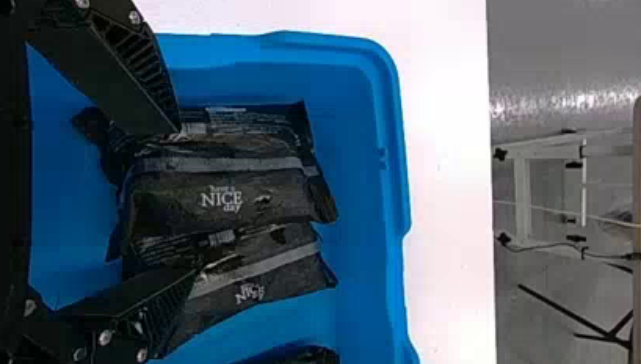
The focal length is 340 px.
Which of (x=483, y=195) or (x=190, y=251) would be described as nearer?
(x=190, y=251)

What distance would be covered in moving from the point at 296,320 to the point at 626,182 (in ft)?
9.080

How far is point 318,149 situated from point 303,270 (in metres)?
0.090

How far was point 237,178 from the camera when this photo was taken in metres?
0.188

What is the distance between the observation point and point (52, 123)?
0.597 feet

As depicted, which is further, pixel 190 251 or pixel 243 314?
pixel 243 314

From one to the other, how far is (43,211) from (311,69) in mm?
168

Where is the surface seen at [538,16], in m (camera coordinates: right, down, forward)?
(1.062, -0.809, 1.651)

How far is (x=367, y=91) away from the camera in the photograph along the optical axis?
211mm

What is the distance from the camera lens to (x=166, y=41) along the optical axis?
0.508 feet

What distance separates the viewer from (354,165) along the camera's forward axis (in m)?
0.231

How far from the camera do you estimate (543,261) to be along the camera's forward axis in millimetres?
1798

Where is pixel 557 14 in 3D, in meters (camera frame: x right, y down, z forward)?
(1.201, -0.850, 1.719)

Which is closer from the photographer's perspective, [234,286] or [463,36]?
[234,286]

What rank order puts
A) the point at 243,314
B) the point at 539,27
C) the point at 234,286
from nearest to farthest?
the point at 234,286 < the point at 243,314 < the point at 539,27

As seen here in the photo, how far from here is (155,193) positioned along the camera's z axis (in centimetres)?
16.5

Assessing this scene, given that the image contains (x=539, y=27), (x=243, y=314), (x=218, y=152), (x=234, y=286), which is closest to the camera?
(x=218, y=152)

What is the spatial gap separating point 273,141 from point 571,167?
3.188ft

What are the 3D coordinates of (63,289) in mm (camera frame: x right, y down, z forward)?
(-146, 61, 189)

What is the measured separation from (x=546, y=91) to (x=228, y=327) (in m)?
2.002

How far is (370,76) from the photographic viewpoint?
8.08 inches

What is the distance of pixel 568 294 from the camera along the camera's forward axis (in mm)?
1941

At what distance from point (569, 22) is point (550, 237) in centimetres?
113.6
